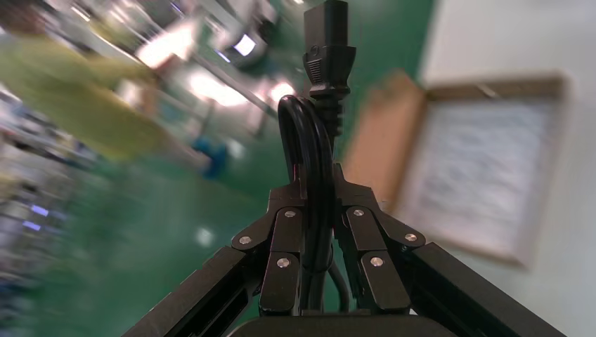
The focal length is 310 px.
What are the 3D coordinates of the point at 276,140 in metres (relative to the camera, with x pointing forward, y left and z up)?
(2.033, 0.148, 0.209)

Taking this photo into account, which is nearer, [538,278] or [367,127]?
[538,278]

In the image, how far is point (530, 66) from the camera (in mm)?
452

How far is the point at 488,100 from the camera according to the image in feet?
1.509

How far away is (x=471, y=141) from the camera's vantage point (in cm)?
46.2

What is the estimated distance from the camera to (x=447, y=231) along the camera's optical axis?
43.8 cm

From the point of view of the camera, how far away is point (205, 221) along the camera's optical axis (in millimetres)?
2177

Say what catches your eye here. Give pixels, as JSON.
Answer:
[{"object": "bundled power cord", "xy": [310, 140]}]

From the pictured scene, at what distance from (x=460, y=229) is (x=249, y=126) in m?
1.994

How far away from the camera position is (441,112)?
1.665 feet

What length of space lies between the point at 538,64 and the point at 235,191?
186.3 cm

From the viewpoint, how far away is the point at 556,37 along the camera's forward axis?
44.5 centimetres

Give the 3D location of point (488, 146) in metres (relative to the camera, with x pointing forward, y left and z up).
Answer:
(0.443, -0.277, 0.038)

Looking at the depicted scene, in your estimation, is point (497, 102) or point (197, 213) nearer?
point (497, 102)

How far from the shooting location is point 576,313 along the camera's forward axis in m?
0.330

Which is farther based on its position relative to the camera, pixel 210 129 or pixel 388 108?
pixel 210 129

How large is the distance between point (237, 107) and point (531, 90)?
2262 mm

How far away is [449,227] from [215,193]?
1979 millimetres
